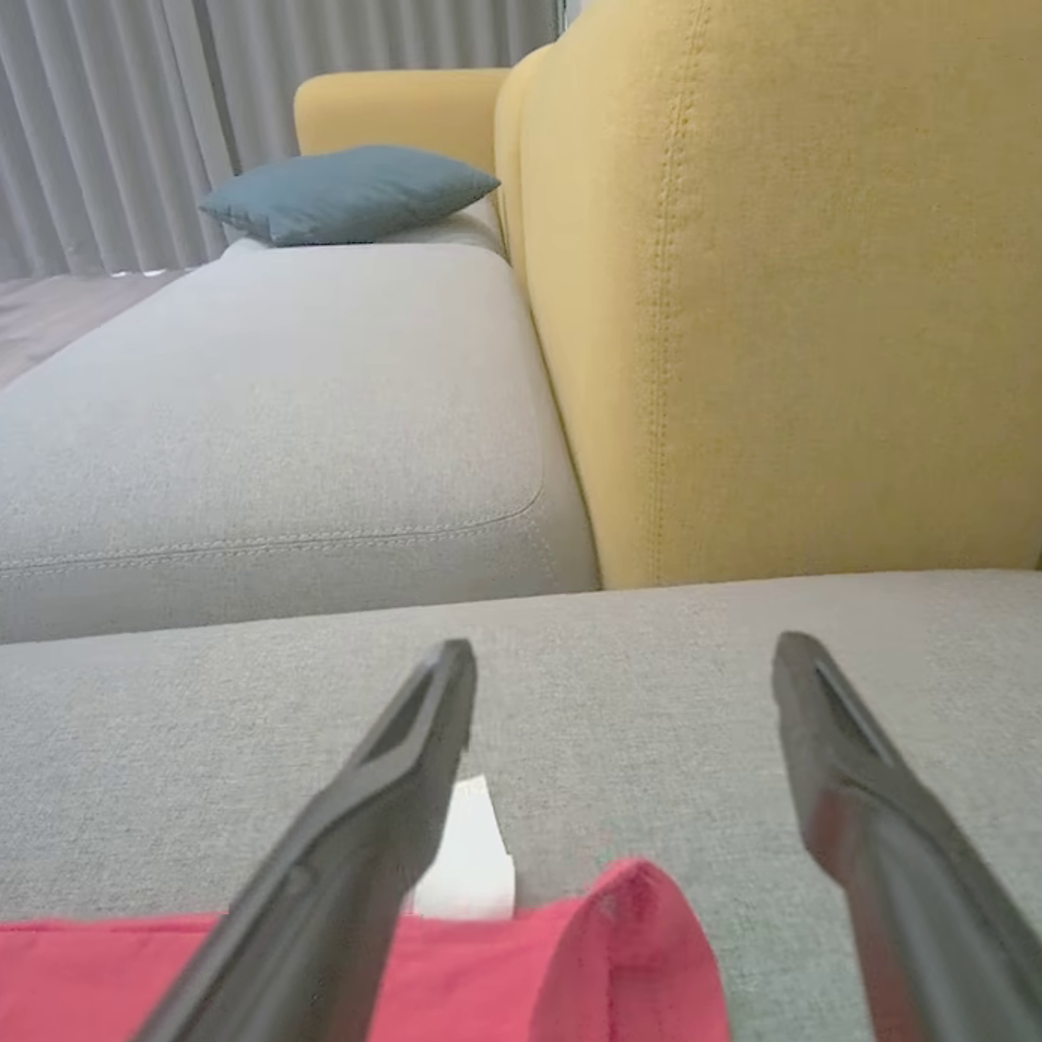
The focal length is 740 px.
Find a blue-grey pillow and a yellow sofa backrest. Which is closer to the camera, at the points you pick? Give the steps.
Blue-grey pillow: at (363, 193), depth ≈ 140.8 cm
Yellow sofa backrest: at (830, 190), depth ≈ 35.6 cm
Compare the depths: 35.6 < 140.8
Answer: yellow sofa backrest
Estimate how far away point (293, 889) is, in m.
0.067
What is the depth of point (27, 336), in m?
2.235
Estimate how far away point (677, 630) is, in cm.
33.1
